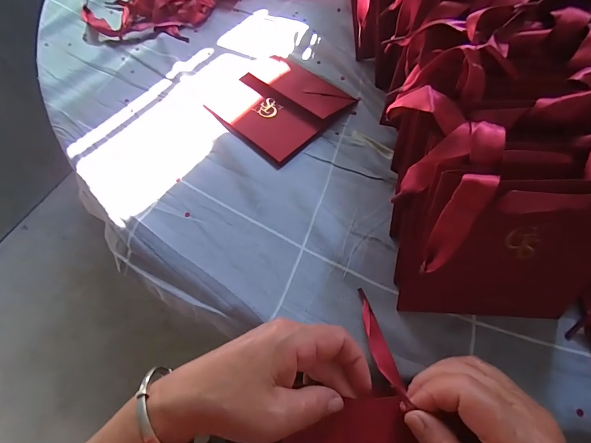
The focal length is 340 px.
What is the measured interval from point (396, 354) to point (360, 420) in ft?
0.208

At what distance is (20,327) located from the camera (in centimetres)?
124.7

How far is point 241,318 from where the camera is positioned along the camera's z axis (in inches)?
11.74

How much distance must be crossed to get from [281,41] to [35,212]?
1.408 meters

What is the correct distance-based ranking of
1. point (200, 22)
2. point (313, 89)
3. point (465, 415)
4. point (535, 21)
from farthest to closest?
point (200, 22), point (313, 89), point (535, 21), point (465, 415)

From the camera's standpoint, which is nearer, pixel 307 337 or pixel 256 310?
pixel 307 337

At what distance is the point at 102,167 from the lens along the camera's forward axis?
388 mm

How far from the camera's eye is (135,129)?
41.7 centimetres

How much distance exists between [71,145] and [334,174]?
0.309 meters

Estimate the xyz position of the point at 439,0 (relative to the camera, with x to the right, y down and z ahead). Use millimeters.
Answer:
(125, -192, 295)

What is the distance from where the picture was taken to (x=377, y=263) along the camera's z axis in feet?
1.053

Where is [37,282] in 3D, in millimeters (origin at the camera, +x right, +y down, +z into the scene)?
(-1000, 236, 1311)

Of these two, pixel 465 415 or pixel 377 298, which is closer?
pixel 465 415

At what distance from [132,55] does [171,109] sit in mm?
134

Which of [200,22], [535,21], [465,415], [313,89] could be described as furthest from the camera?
[200,22]

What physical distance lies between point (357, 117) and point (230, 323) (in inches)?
11.01

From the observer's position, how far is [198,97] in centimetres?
43.6

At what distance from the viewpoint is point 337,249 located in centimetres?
32.6

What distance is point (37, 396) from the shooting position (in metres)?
1.134

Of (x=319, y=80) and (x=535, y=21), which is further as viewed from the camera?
(x=319, y=80)

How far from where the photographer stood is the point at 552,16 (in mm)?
283

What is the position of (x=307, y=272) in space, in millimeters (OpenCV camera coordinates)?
(11, 48, 318)

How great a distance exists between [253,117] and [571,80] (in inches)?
11.88
